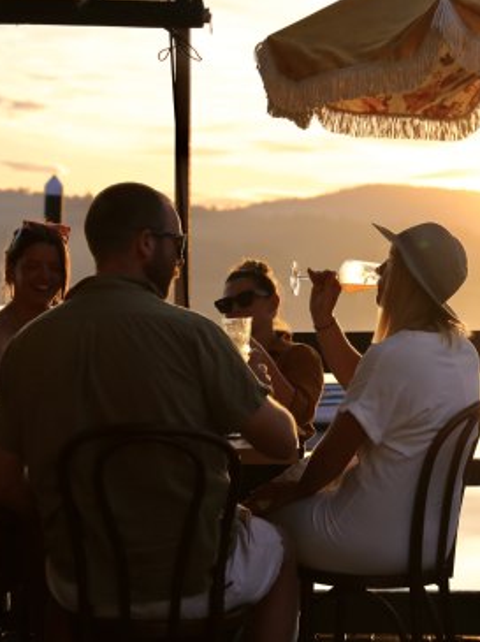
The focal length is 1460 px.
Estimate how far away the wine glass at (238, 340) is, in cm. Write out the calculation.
Endpoints: (245, 316), (245, 362)
Actual span ~ 12.0 cm
Apparent span = 362 - 316 = 46 px
Distance = focal length * actual span / apparent span = 1460 * 12.0 / 46 = 380.9 cm
